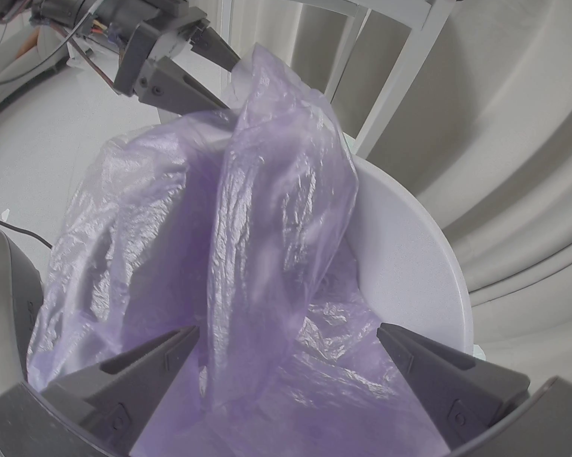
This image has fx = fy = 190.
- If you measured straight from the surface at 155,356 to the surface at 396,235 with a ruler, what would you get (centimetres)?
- 16.0 centimetres
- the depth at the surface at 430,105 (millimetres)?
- 263 millimetres
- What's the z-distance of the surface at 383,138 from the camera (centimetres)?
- 36.0 centimetres
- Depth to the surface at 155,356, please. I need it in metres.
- 0.051 metres
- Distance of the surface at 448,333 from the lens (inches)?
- 3.5 inches
